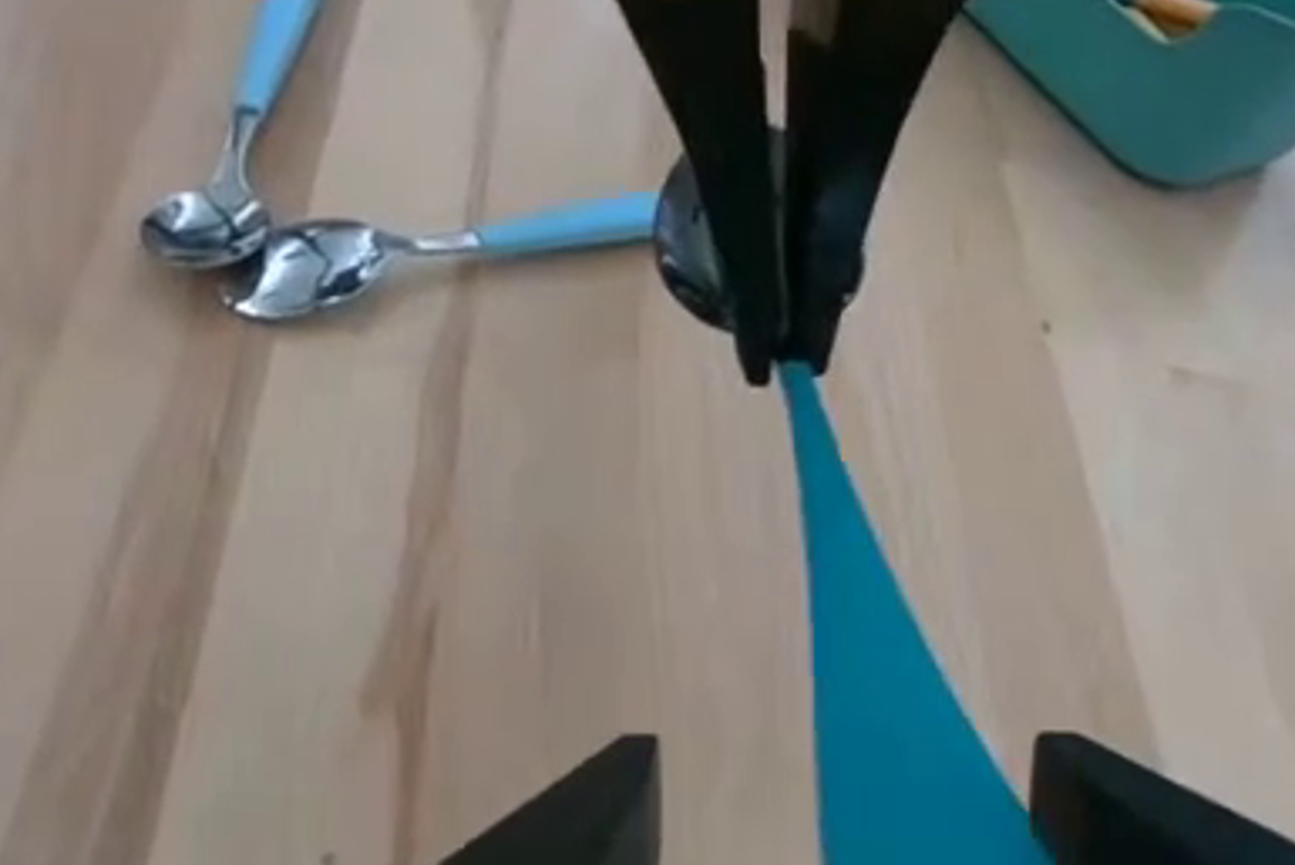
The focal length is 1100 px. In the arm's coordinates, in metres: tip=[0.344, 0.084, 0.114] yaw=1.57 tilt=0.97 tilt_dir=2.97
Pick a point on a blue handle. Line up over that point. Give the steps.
Blue handle: at (909, 785)
Spot straight below the gripper: (846, 771)
Gap right in the picture ≈ 0.003 m
Gap up in the picture ≈ -0.005 m
Picture right, in the arm's axes = (cos(yaw), sin(yaw)) = (cos(1.57), sin(1.57)) = (0.001, 1.000)
Picture up, in the arm's axes = (-sin(yaw), cos(yaw)) = (-1.000, 0.001)
Move = gap right × picture right + gap up × picture up = 0.003 × (0.001, 1.000) + (-0.005) × (-1.000, 0.001) = (0.005, 0.003) m
New position = tip + move = (0.344, 0.084) + (0.005, 0.003) = (0.349, 0.087) m
Distance to move = √(0.005² + 0.003²) = 0.006 m
Lined up to begin with (within 0.02 m)? 0.006 < 0.02, so yes
